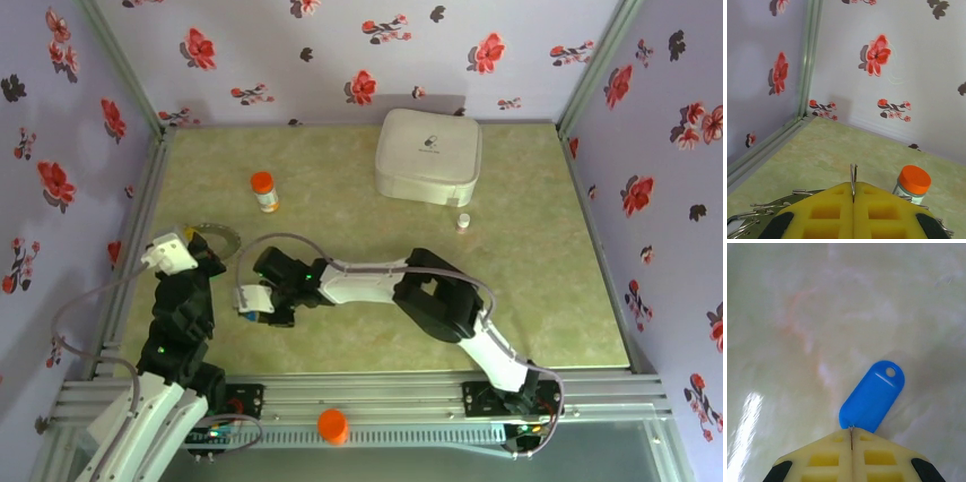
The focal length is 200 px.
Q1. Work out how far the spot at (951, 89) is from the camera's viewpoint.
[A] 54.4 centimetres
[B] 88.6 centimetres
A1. A

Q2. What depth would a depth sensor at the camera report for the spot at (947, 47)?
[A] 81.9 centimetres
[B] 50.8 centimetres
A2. B

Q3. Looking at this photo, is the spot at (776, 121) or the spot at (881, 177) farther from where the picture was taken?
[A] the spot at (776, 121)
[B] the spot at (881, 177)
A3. A

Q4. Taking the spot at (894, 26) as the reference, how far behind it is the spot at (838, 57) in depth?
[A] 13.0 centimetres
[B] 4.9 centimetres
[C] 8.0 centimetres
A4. C

